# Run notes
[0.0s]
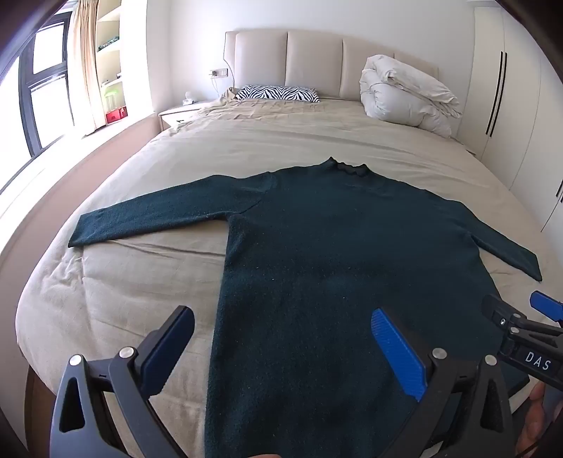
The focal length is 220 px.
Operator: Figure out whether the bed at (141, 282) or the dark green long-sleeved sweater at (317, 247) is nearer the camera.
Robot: The bed
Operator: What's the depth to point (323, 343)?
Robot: 21.7 cm
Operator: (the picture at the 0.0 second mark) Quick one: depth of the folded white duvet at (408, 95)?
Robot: 87.3 cm
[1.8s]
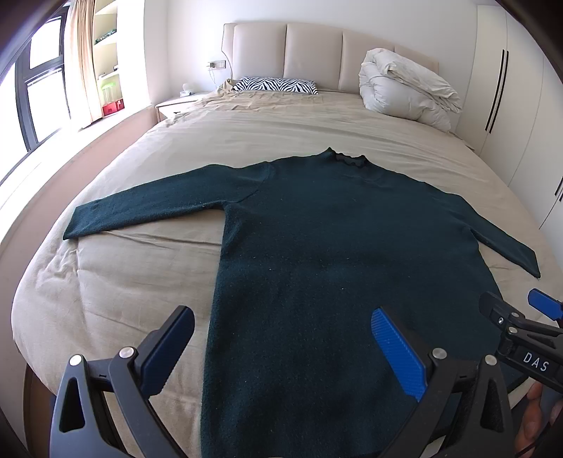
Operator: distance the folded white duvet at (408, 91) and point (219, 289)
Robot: 138.0 cm
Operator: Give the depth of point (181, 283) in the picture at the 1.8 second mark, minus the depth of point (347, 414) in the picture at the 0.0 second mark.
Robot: 8.6 cm
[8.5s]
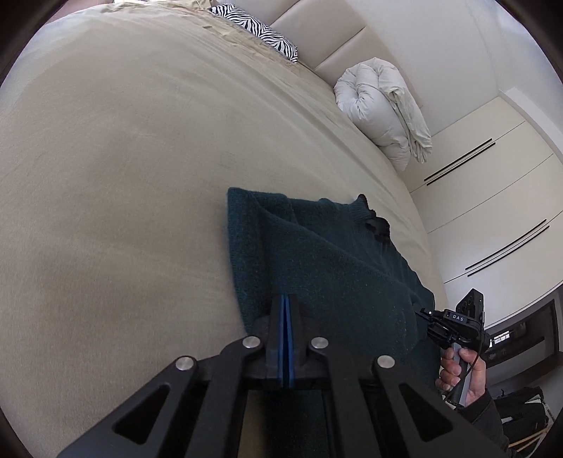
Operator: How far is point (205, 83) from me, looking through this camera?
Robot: 19.8 cm
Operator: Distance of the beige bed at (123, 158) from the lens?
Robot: 8.8 cm
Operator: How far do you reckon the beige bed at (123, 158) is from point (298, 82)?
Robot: 77.5 cm
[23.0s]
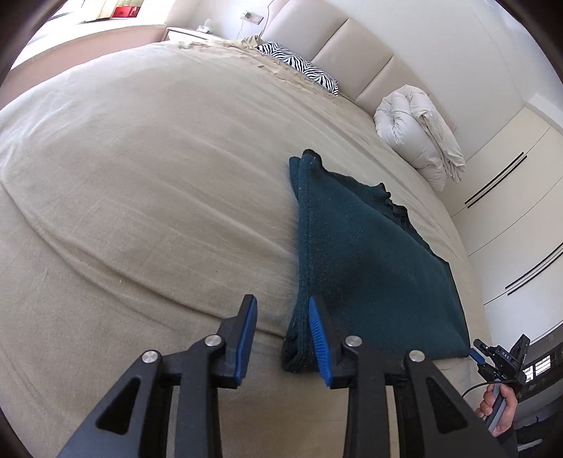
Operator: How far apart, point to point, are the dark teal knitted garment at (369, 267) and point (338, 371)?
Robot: 17.6 cm
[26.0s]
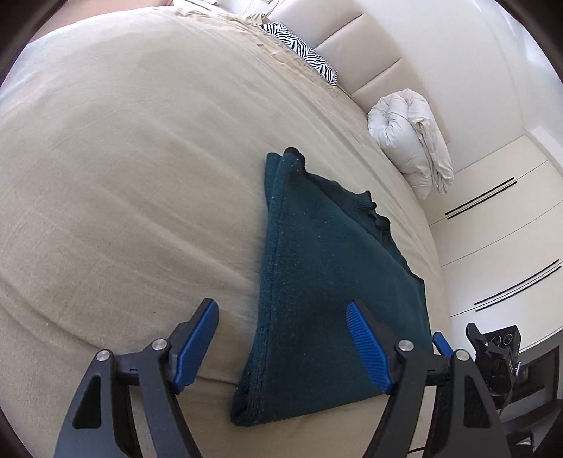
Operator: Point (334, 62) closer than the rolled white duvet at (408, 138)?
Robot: Nope
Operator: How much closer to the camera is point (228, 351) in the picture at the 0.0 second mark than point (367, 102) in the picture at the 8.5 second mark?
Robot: 67.9 cm
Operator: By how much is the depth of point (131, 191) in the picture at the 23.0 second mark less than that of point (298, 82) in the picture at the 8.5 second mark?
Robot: 50.9 cm
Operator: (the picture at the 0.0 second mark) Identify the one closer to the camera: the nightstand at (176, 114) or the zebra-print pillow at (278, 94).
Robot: The zebra-print pillow
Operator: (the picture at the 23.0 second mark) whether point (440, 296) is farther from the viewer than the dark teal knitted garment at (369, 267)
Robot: Yep
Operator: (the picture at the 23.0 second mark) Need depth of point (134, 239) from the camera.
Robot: 10.7 cm
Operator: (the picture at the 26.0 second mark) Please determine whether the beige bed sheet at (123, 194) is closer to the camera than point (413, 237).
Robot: Yep
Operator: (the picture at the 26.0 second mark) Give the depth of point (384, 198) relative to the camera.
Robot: 58.9 cm
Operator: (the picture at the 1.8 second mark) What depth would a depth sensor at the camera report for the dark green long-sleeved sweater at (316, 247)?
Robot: 30.0 cm
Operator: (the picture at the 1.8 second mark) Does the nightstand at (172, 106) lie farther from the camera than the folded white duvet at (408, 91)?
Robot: Yep
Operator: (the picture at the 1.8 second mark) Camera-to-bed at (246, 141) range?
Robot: 54.9 cm
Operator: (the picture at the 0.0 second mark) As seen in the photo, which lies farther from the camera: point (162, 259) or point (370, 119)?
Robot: Point (370, 119)
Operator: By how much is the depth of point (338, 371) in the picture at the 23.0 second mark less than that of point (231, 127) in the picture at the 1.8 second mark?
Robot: 56.4 cm
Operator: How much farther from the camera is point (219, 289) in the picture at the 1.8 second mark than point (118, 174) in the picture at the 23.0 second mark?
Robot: 12.5 cm
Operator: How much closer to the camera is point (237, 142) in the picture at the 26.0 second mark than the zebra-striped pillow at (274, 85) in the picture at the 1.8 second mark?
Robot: 104.9 cm
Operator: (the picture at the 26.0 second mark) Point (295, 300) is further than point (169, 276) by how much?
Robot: 5.1 cm
